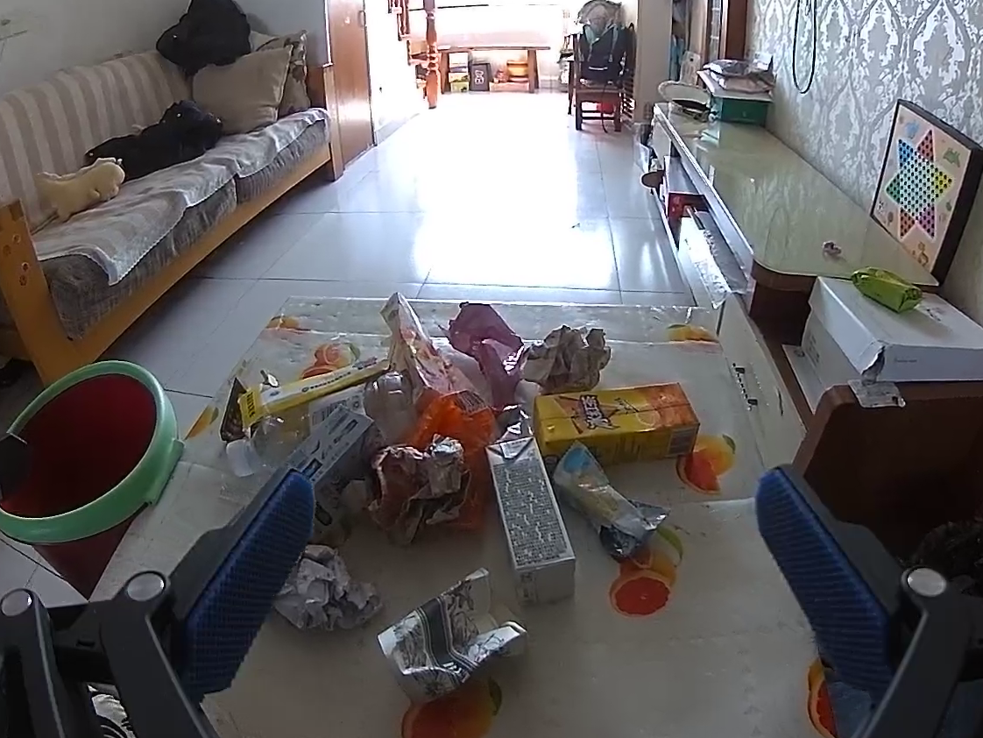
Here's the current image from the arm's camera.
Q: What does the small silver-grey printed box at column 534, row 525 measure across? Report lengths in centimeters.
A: roughly 3.7 cm
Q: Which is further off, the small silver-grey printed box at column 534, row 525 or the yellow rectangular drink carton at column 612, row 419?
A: the yellow rectangular drink carton
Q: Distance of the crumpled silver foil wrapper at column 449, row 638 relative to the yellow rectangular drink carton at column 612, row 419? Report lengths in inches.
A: roughly 8.6 in
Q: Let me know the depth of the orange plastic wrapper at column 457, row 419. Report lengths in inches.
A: roughly 15.4 in
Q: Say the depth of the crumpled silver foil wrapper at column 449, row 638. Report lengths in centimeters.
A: roughly 27.3 cm
